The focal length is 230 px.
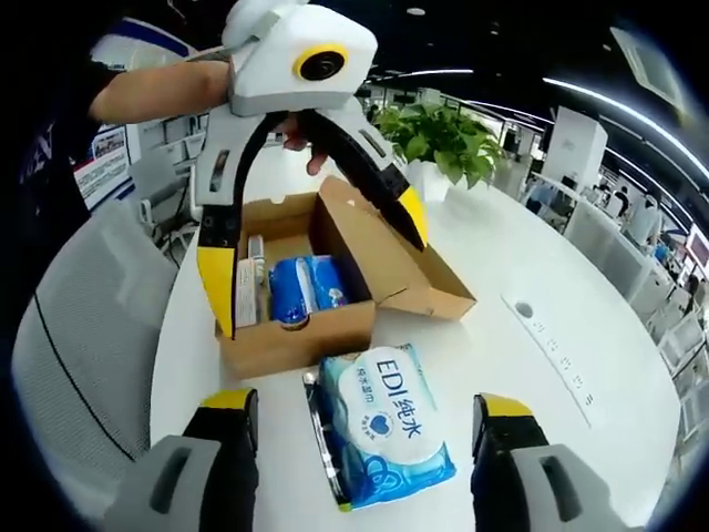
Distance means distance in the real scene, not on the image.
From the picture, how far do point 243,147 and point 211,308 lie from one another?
282 millimetres

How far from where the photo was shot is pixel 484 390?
242 mm

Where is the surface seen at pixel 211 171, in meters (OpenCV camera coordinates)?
(-0.081, -0.060, 0.092)

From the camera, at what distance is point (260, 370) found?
227 millimetres

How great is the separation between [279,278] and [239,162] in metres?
0.193

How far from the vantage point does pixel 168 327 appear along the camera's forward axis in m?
0.259

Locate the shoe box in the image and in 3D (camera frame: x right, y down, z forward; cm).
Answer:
(321, 330), at (-4.1, 4.2, 21.4)

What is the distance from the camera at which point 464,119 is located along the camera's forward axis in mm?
458

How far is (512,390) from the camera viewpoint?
0.239 meters

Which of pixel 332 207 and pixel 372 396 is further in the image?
pixel 332 207

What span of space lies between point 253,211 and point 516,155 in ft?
21.225

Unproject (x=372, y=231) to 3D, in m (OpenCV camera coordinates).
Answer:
(0.013, -0.097, 0.404)

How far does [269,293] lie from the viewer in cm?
33.0

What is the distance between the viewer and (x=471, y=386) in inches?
9.73

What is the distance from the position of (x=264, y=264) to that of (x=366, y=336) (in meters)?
0.209

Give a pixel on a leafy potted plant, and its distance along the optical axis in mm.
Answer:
(443,140), 496 mm

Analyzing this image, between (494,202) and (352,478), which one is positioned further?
(494,202)

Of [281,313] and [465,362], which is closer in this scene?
[281,313]

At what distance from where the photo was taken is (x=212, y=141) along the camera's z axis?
0.291ft

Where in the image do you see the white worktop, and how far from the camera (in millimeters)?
(532, 277), 427 millimeters
